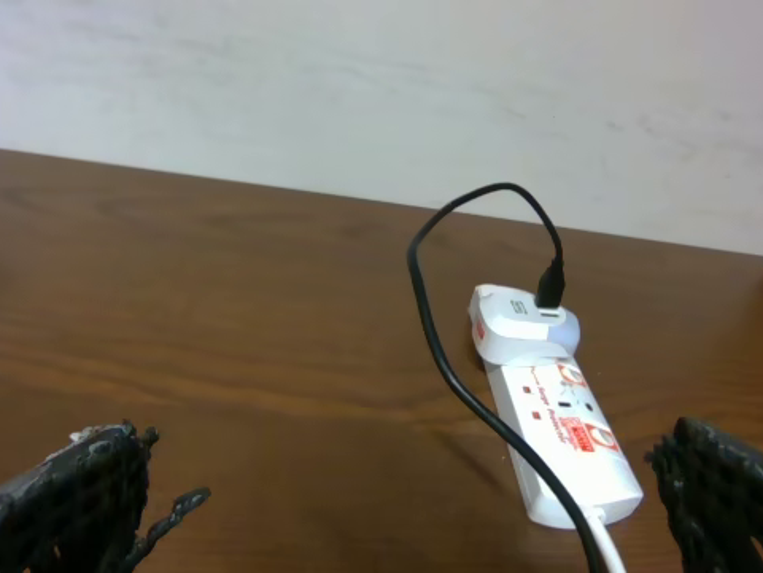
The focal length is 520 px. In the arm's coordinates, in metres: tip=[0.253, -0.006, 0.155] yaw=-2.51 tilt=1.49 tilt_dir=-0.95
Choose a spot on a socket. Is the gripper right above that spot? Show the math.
Socket: pixel (558, 430)
Going straight down, the gripper lands: below the image
Gap right in the image ≈ 0.116 m
Gap up in the image ≈ 0.160 m
Image right, in the arm's axes = (cos(yaw), sin(yaw)) = (cos(-2.51), sin(-2.51)) = (-0.807, -0.590)
Image up, in the arm's axes = (-sin(yaw), cos(yaw)) = (0.590, -0.807)
Move = gap right × image right + gap up × image up = 0.116 × (-0.807, -0.590) + 0.160 × (0.590, -0.807) = (0.001, -0.198) m
Goal = tip + move = (0.253, -0.006) + (0.001, -0.198) = (0.254, -0.204) m
Length of the move = √(0.001² + (-0.198)²) = 0.198 m
Lined up (within 0.02 m)? 0.198 ≥ 0.02, so no
